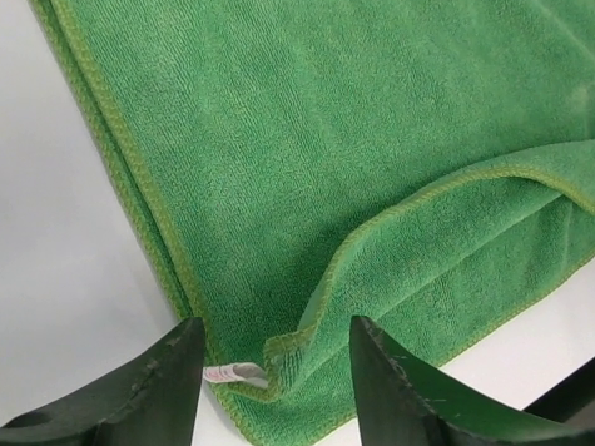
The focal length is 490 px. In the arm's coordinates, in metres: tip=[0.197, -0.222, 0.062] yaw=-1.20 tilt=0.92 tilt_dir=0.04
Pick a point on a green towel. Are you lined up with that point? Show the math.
Green towel: at (403, 147)
Where the gripper would land, going straight down: (228, 312)
Offset right in the picture ≈ 0.084 m
Offset up in the picture ≈ 0.072 m
Picture right, in the arm's axes = (cos(yaw), sin(yaw)) = (cos(-1.20), sin(-1.20)) = (0.362, -0.932)
Picture up, in the arm's axes = (-sin(yaw), cos(yaw)) = (0.932, 0.362)
Move = offset right × picture right + offset up × picture up = 0.084 × (0.362, -0.932) + 0.072 × (0.932, 0.362) = (0.098, -0.052) m
Target = tip + move = (0.197, -0.222) + (0.098, -0.052) = (0.295, -0.274) m
Distance to move = √(0.098² + (-0.052)²) = 0.111 m
Lined up (within 0.02 m)? 0.111 ≥ 0.02, so no
